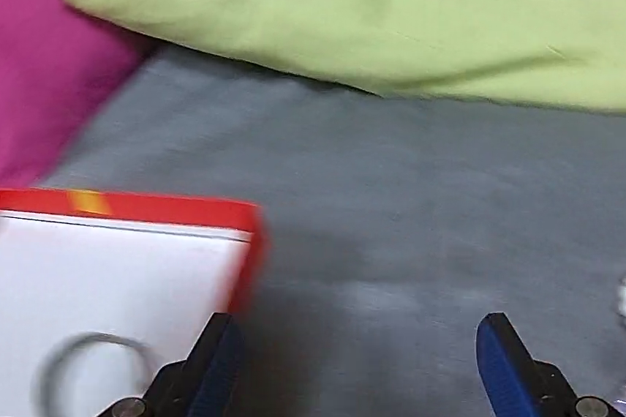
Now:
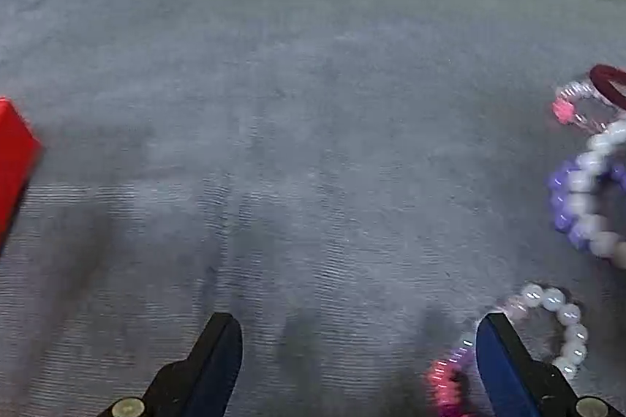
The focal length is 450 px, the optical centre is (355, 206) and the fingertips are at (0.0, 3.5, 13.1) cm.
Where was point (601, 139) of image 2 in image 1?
out of view
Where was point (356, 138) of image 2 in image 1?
[528, 256]
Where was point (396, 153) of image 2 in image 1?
[558, 269]
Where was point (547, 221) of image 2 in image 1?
out of view
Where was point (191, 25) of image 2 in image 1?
[374, 145]
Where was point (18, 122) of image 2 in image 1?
[261, 226]
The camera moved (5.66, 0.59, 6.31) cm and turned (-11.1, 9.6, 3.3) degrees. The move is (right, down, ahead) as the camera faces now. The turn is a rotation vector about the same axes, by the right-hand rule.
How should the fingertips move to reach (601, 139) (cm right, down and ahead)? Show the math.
Same point in image 1: out of view, so can't triangulate
Depth ≈ 18.0 cm
Right of the camera ≈ 11.1 cm
Down from the camera ≈ -3.0 cm
Offset = (right, down, depth) − fingertips = (11.1, -3.0, 18.0) − (0.0, 3.5, 13.1) = (11.1, -6.5, 4.9) cm
Between the fingers? no
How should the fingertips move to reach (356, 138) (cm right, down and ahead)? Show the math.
Same point in image 1: (528, 256)
Lens distortion: too large to triangulate
Depth ≈ 19.1 cm
Right of the camera = (x − centre x) × depth ÷ focal length = (356 − 355) × 19.1 ÷ 450 = 0.0 cm
Down from the camera = (y − centre y) × depth ÷ focal length = (138 − 206) × 19.1 ÷ 450 = -2.9 cm
Offset = (right, down, depth) − fingertips = (0.0, -2.9, 19.1) − (0.0, 3.5, 13.1) = (0.0, -6.4, 6.0) cm
Between the fingers? no
